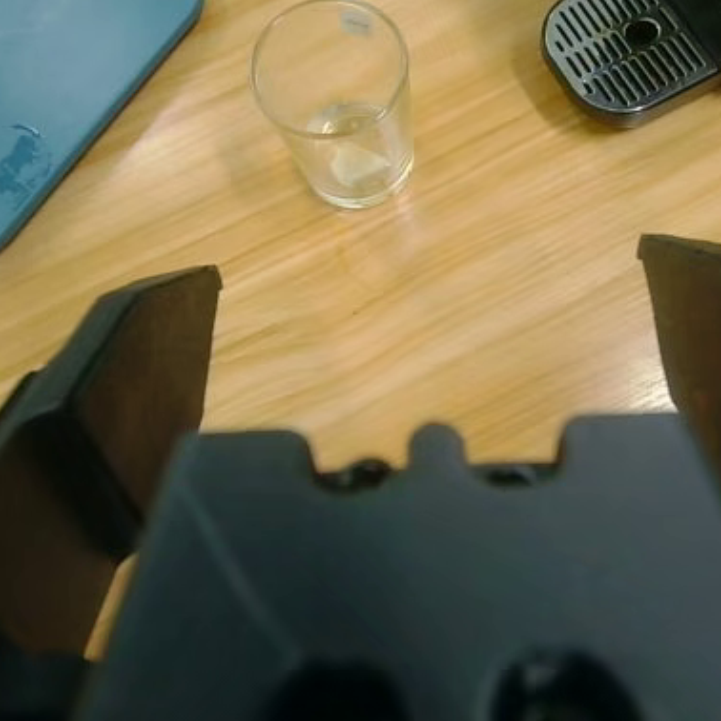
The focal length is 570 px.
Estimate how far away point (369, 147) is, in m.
0.269
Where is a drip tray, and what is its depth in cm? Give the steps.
Pixel: (618, 48)
Edges: (566, 85), (674, 13)
Size in the image = √((674 − 566)² + (85 − 13)²) = 130 px
Physical size ≈ 7.4 cm
Depth = focal length × physical size / size in the image = 570 × 7.4 / 130 = 32.4 cm
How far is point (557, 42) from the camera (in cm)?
31.8
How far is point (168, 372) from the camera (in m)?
0.096
